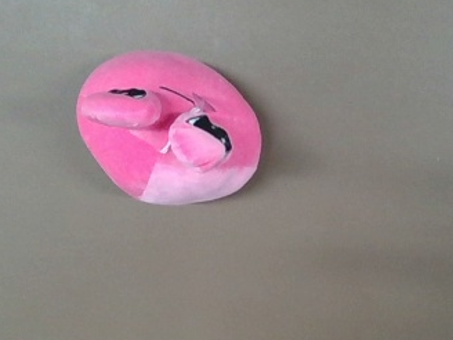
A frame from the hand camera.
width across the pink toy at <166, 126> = 173 mm
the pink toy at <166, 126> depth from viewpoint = 452 mm
